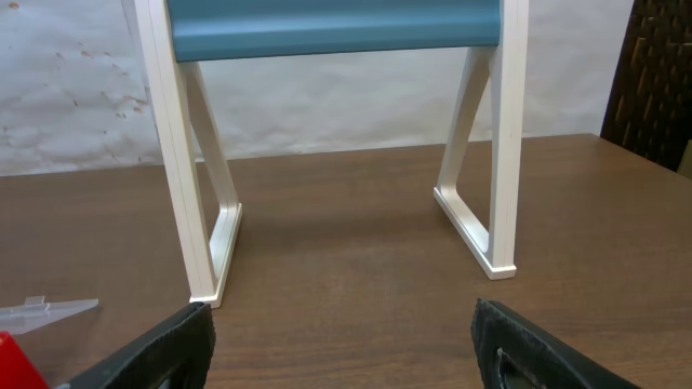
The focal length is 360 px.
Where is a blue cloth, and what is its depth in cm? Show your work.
Pixel: (224, 28)
Edges: (172, 30), (498, 30)
Span in pixels = 498 - 172 = 326 px
Physical span ≈ 25.7 cm
Depth = focal length × physical span / span in pixels = 360 × 25.7 / 326 = 28.4 cm
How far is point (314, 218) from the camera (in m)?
0.46
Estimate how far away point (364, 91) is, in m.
0.60
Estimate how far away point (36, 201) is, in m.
0.52
